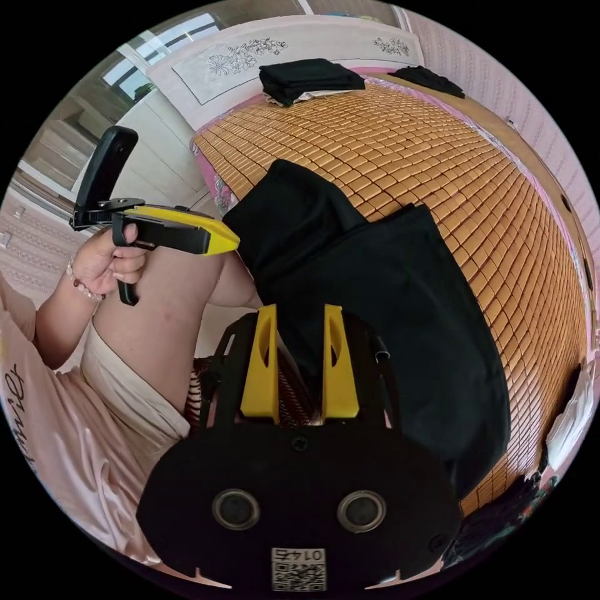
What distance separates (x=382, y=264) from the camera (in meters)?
0.21

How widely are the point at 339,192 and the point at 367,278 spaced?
142 millimetres

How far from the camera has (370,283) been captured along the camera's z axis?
0.678 ft

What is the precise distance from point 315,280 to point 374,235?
0.340ft

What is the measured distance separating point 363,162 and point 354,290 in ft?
0.87

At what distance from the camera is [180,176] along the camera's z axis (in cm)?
87.6

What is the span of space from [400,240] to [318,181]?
154 mm

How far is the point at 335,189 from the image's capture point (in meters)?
0.23

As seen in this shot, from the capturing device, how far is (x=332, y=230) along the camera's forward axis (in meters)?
0.23

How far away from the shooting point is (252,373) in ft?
0.24

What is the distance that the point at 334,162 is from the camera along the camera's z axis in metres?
0.27

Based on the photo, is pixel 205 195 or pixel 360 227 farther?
pixel 205 195

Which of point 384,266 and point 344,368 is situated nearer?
point 344,368

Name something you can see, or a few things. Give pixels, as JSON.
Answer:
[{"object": "pants", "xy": [400, 324]}, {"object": "mat", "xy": [437, 163]}]

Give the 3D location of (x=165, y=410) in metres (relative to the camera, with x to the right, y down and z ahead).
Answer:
(-0.224, 0.175, 0.211)

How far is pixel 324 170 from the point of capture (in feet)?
0.91

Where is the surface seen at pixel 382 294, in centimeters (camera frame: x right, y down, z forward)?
(10.2, -1.4, 20.1)

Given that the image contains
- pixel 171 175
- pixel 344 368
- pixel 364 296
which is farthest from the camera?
pixel 171 175
